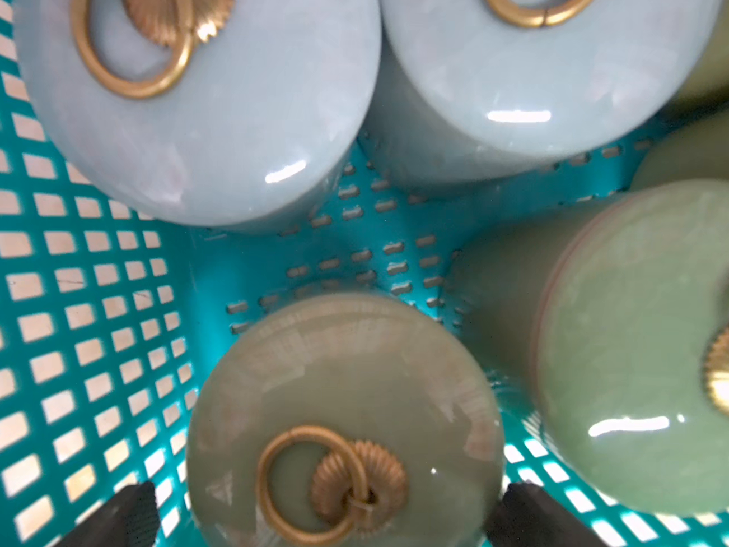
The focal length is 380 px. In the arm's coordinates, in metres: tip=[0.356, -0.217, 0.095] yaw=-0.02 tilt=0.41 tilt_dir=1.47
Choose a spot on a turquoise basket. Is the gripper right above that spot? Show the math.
Turquoise basket: pixel (13, 326)
Where the gripper would land: (325, 504)
Error right in the picture ≈ -0.079 m
Error up in the picture ≈ 0.041 m
Picture right, in the arm's axes = (cos(yaw), sin(yaw)) = (cos(-0.02), sin(-0.02)) = (1.000, -0.020)
Picture up, in the arm's axes = (-sin(yaw), cos(yaw)) = (0.020, 1.000)
Move = error right × picture right + error up × picture up = -0.079 × (1.000, -0.020) + 0.041 × (0.020, 1.000) = (-0.078, 0.043) m
Goal = tip + move = (0.356, -0.217) + (-0.078, 0.043) = (0.278, -0.174) m
Distance to move = √((-0.078)² + 0.043²) = 0.089 m
Lined up (within 0.02 m)? 0.089 ≥ 0.02, so no
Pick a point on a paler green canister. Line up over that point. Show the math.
Paler green canister: pixel (651, 307)
Where the gripper would land: (325, 504)
Error right in the picture ≈ 0.073 m
Error up in the picture ≈ 0.046 m
Picture right, in the arm's axes = (cos(yaw), sin(yaw)) = (cos(-0.02), sin(-0.02)) = (1.000, -0.020)
Picture up, in the arm's axes = (-sin(yaw), cos(yaw)) = (0.020, 1.000)
Move = error right × picture right + error up × picture up = 0.073 × (1.000, -0.020) + 0.046 × (0.020, 1.000) = (0.074, 0.045) m
Goal = tip + move = (0.356, -0.217) + (0.074, 0.045) = (0.430, -0.172) m
Distance to move = √(0.074² + 0.045²) = 0.087 m
Lined up before the move (within 0.02 m)? 0.087 ≥ 0.02, so no
